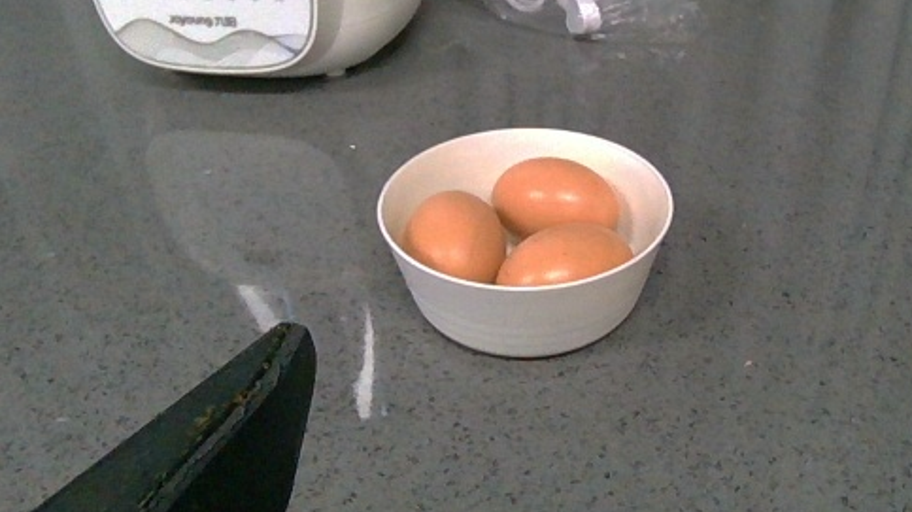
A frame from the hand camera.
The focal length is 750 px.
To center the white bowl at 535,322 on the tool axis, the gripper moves 1.1 cm left and 11.2 cm down.
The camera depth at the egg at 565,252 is 28.0 cm.
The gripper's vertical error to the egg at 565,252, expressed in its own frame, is 9.5 cm down.
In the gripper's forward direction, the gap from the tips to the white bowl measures 13.3 cm.
